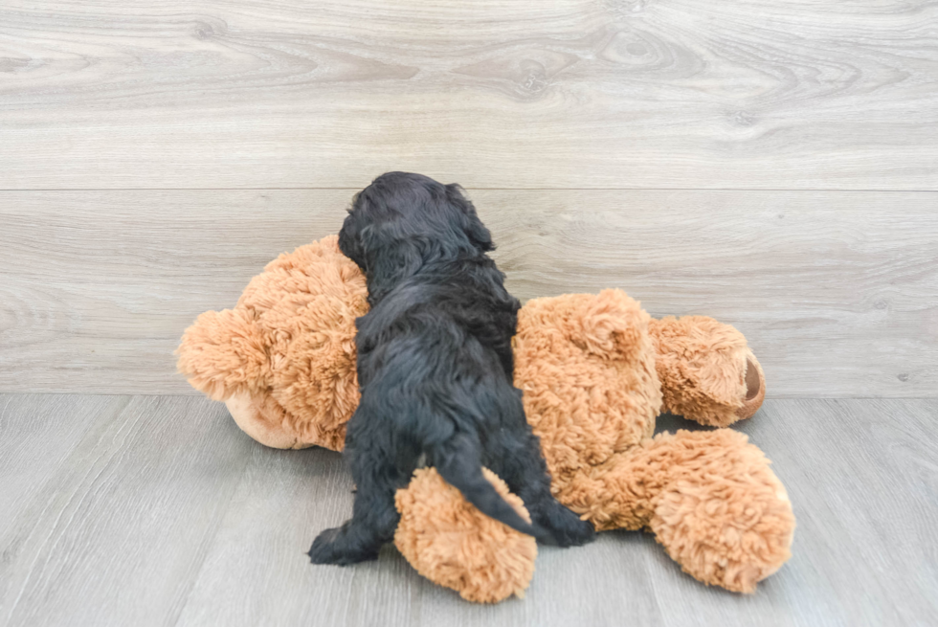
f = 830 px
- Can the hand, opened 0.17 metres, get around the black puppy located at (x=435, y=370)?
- yep
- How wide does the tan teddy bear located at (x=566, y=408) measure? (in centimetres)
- 23.8 centimetres
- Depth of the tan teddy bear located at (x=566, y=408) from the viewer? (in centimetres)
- 63.1 centimetres
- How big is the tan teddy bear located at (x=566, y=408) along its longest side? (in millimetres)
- 472 millimetres
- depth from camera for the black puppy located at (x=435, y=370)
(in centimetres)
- 55.9 centimetres
